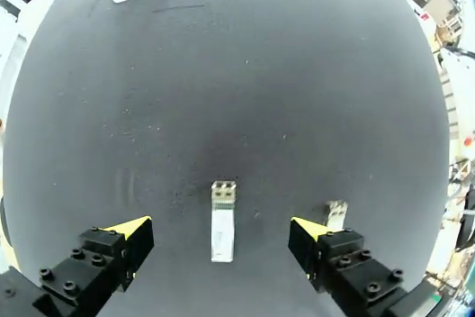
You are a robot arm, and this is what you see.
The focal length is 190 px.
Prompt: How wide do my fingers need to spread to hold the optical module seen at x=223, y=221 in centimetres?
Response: around 1.5 centimeters

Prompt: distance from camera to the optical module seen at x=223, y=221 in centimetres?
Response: around 11.8 centimeters

